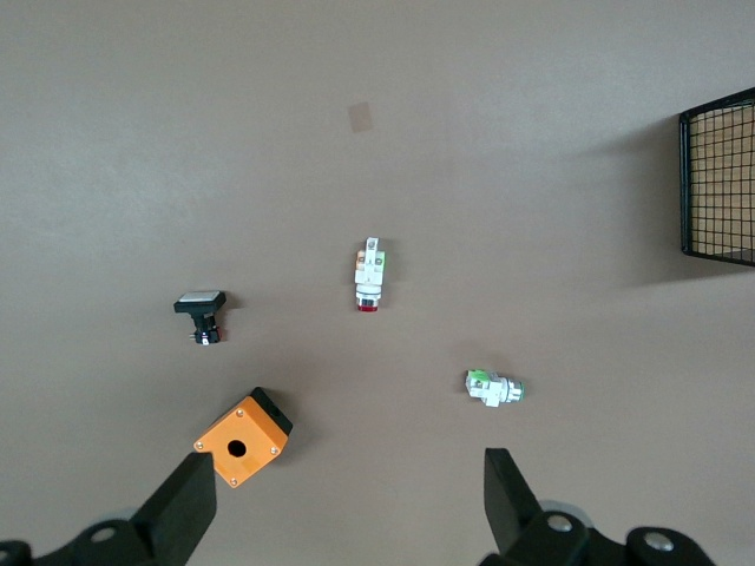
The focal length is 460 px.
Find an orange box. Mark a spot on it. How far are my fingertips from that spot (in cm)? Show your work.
Where the fingertips would meet: at (352, 460), depth ≈ 16.4 cm
Orange box: at (248, 436), depth ≈ 51.8 cm
Forward = object depth - fingertip depth = 51.8 - 16.4 = 35.4 cm
Right of the fingertips ≈ -14.1 cm
Down from the fingertips ≈ 10.7 cm
Distance = √(forward² + right² + down²) = √(35.4² + (-14.1)² + 10.7²) = 39.6 cm
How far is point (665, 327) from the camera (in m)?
0.530
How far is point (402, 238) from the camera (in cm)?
52.8
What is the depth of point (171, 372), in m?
0.573
